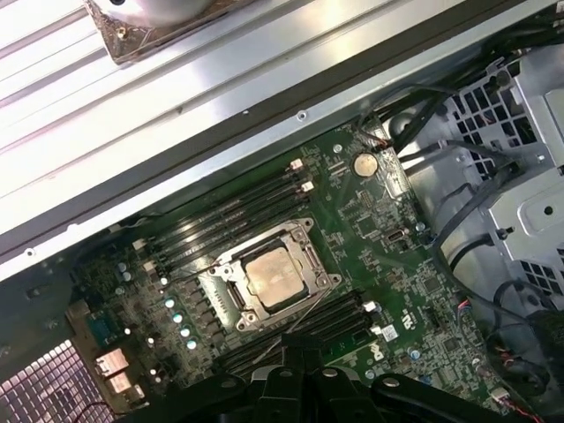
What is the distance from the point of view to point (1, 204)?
33.0 centimetres

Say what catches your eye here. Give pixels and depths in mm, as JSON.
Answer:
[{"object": "cpu", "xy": [271, 275], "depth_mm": 304}]

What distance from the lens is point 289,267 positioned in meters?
0.304

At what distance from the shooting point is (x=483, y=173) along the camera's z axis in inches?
12.27

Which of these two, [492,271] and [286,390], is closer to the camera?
[286,390]

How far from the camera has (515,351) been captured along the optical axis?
31.2 centimetres

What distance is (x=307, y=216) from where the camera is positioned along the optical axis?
1.022 ft

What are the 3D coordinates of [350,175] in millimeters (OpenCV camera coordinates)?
(61, -32, 311)

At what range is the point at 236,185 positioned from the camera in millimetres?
308

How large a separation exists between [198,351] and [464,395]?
0.822 ft

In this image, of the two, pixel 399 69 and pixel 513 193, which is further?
pixel 513 193

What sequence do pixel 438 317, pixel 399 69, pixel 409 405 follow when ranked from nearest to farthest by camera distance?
pixel 409 405 < pixel 399 69 < pixel 438 317

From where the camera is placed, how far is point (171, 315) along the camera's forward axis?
31.2 cm

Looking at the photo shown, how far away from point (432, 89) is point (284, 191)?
15.0 centimetres

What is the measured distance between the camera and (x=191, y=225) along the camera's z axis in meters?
0.308

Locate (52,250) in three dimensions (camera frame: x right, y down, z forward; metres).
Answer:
(-0.106, 0.018, 0.159)

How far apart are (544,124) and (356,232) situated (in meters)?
0.156

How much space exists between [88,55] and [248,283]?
262 millimetres
